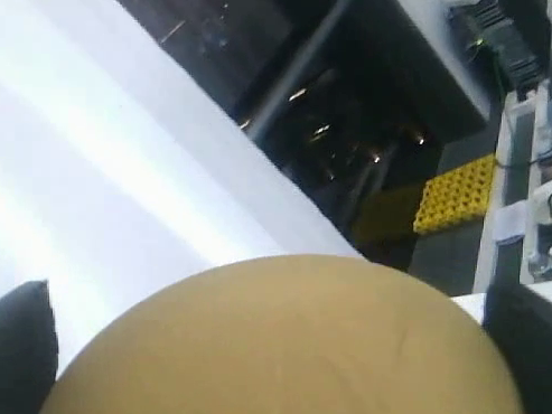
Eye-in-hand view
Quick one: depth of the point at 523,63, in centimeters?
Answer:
243.4 centimeters, roughly.
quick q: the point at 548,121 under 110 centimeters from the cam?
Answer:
No
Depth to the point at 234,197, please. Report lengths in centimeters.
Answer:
77.1 centimeters, roughly.
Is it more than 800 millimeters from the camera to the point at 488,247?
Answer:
Yes
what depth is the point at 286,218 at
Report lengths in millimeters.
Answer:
832 millimeters or so.
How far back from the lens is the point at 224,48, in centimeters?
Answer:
I'd say 203.1 centimeters.
